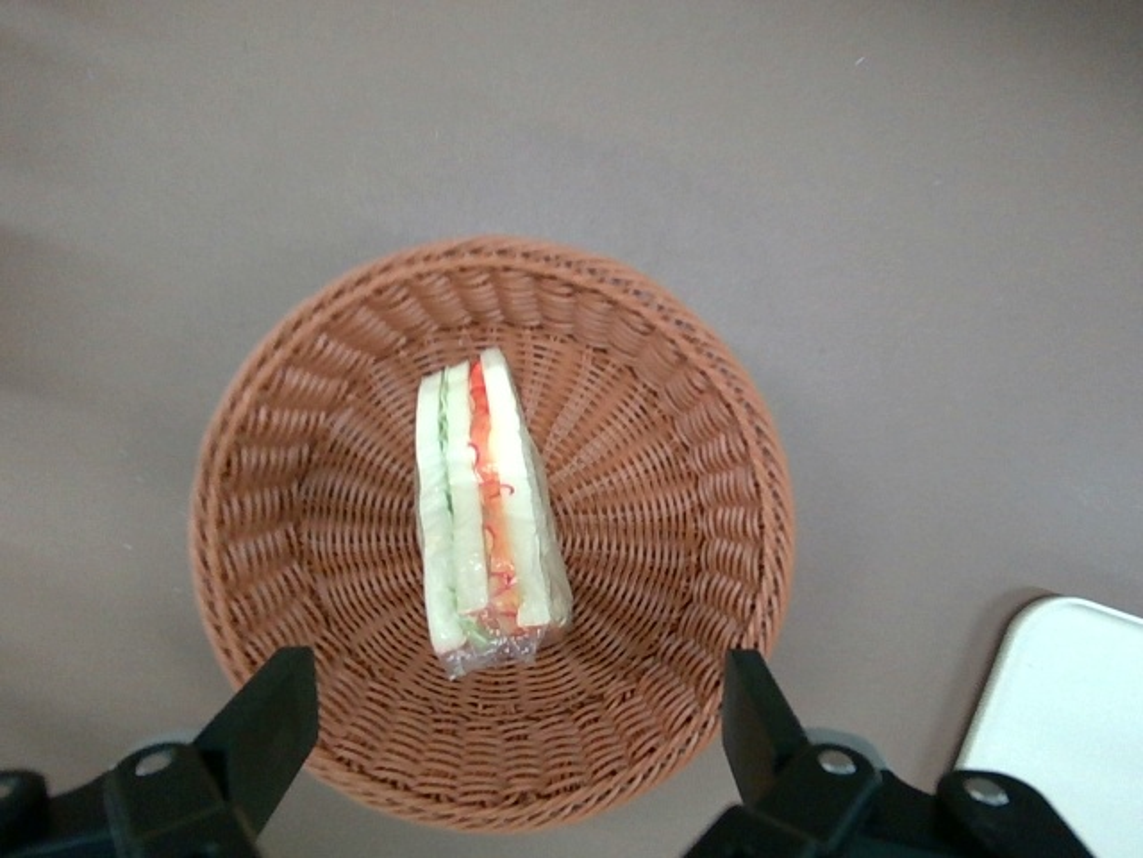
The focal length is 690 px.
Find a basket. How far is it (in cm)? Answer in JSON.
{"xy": [270, 449], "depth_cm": 35.2}
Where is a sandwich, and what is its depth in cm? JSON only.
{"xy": [484, 519], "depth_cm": 28.3}
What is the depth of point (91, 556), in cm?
38.6
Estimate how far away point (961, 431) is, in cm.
39.5
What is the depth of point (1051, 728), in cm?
40.6
